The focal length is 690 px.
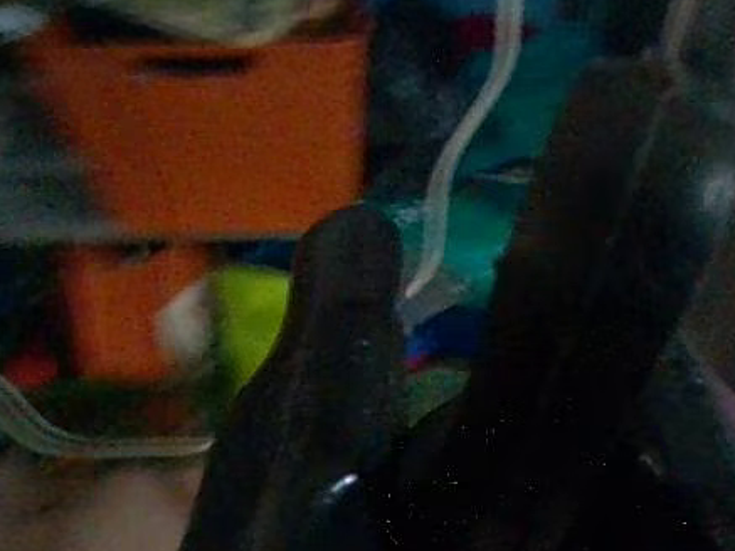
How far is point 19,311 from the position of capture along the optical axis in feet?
2.916

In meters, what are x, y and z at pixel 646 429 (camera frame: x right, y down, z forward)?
(0.025, 0.014, 0.061)

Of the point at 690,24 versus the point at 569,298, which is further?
the point at 690,24

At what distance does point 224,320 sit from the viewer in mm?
854

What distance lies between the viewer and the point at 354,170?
0.677 metres

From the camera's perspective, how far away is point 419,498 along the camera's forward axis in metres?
0.067

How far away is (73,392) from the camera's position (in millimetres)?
903

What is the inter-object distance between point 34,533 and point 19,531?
0.022 metres

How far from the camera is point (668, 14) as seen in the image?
58.9 cm

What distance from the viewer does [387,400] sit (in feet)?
0.212

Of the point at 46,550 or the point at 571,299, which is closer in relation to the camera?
the point at 571,299

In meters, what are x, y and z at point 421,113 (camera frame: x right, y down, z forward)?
(0.057, -0.169, 0.707)

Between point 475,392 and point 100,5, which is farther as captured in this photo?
point 100,5

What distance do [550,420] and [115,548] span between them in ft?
3.331

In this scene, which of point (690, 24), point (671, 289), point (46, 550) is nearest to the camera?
point (671, 289)

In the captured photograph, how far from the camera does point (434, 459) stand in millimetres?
66

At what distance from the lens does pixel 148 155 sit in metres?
0.640

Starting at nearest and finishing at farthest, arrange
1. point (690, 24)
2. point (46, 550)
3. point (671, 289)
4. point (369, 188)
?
point (671, 289)
point (690, 24)
point (369, 188)
point (46, 550)

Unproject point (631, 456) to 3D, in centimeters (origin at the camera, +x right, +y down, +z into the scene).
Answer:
(2.3, 1.6, 6.0)

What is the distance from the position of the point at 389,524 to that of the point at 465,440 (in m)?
0.011

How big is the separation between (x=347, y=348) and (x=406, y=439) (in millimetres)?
11
